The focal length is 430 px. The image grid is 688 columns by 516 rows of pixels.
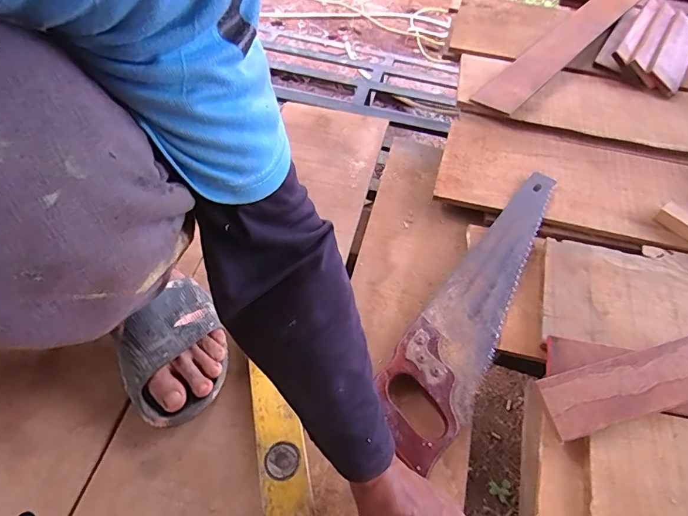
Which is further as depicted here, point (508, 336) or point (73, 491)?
point (508, 336)

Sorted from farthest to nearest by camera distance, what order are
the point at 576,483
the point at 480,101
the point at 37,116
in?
the point at 480,101, the point at 576,483, the point at 37,116

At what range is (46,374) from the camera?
0.514 meters

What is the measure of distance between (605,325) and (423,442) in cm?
27.2

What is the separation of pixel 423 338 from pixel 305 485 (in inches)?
8.14

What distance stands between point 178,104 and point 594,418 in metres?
0.499

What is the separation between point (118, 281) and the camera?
7.59 inches

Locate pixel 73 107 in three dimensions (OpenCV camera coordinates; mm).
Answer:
(-104, -58, 171)

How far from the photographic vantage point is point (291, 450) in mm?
458

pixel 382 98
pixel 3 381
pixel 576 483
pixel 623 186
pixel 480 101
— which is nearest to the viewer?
pixel 576 483

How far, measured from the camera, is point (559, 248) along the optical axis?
60.0 cm

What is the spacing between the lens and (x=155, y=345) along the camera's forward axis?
48.1 centimetres

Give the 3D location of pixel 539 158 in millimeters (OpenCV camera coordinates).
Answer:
(316, -161, 693)

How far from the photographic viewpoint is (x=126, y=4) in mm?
167

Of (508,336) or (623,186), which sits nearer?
(508,336)

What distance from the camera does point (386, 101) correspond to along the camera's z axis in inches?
69.24

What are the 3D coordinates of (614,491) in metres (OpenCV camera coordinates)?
(0.275, 0.237, 0.433)

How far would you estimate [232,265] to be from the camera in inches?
11.44

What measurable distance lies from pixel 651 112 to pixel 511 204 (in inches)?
14.29

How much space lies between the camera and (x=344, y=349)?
353 millimetres

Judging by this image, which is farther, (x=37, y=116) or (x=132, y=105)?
(x=132, y=105)

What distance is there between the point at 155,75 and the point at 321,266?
169 millimetres

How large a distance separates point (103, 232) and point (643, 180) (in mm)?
775
